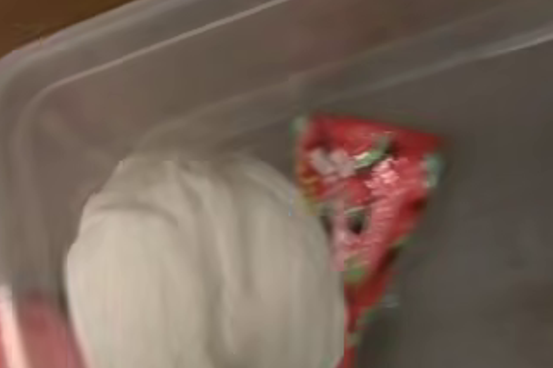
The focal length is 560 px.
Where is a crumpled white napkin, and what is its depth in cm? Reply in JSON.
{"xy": [201, 337], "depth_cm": 7.8}
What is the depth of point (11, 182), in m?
0.15
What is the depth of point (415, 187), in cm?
20.8
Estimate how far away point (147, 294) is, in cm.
7.9
